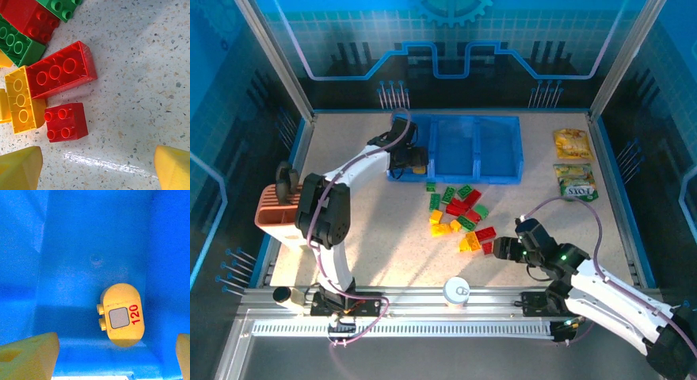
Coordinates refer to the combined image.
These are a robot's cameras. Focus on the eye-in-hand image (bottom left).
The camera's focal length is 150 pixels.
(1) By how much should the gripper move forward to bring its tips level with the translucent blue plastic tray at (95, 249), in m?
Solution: 0.112 meters
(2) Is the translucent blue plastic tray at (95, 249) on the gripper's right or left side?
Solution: left
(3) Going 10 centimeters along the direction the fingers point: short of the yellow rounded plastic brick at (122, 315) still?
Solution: no
